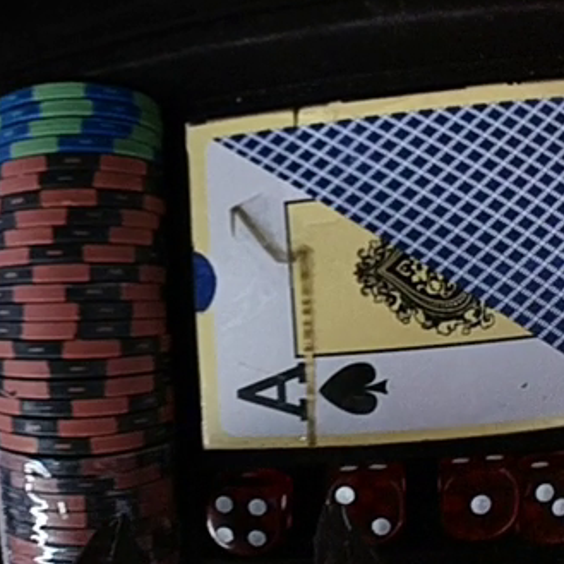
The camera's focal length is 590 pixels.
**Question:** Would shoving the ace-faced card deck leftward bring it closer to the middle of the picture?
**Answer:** Yes

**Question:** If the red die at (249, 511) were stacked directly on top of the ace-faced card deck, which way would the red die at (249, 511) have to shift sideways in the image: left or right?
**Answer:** Right

